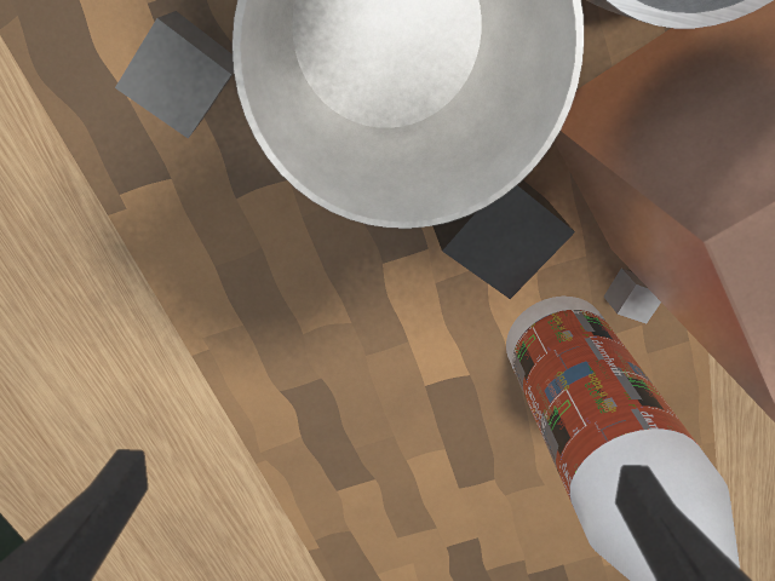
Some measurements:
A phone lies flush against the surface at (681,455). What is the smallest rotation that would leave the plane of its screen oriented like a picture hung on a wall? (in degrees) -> 0
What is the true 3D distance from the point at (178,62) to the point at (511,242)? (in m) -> 0.158
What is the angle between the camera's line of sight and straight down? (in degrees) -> 29
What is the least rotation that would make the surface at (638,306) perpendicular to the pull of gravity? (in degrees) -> 0
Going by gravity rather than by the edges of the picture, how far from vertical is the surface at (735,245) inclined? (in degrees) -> 90
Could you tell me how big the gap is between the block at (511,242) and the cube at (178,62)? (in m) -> 0.114
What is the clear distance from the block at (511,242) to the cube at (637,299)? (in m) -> 0.063
